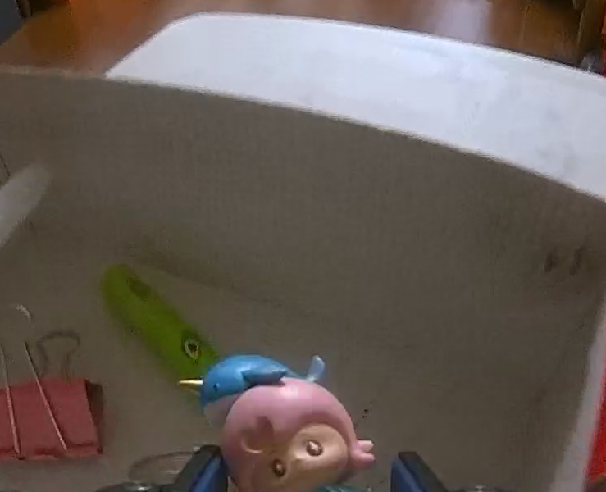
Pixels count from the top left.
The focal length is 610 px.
In terms of depth, which comes first from the camera: pixel (60,82) or pixel (565,24)? Answer: Pixel (60,82).
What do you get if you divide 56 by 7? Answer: Dividing 56 by 7 gives 8.
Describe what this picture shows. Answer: A look into a pale bin holding a small pink and blue figurine, a green object and a binder clip, with dark gripper tips at the bottom edge.
Determine the additional camera distance of pixel (119,261) over the point seen at (301,457). Give it in cm. Round it. Answer: ~17 cm.
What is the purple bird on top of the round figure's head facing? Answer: The bird is blue, and it faces left.
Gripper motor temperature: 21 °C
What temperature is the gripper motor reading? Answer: The gripper motor is reading 21 °C.
closer one? pixel (503,66) / pixel (380,20) Answer: Pixel (503,66).
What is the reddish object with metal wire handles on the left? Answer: A binder clip.
